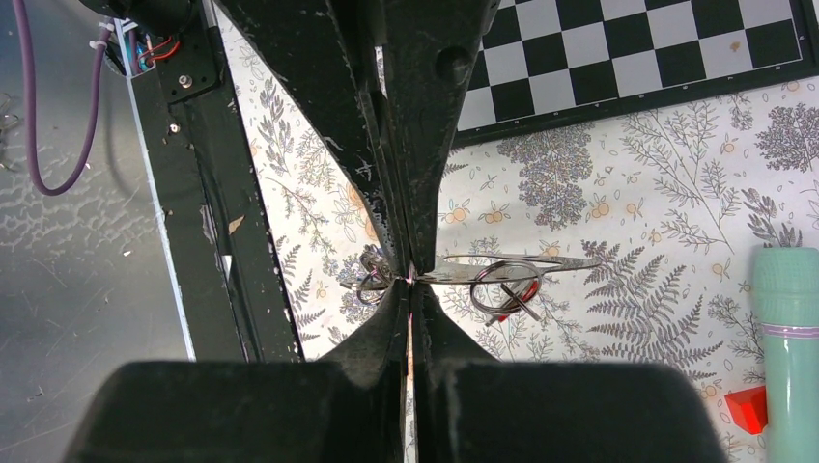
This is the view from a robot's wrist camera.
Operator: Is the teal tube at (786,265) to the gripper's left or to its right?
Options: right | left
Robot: right
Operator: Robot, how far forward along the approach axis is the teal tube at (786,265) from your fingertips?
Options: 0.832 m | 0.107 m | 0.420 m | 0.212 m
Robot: 0.107 m
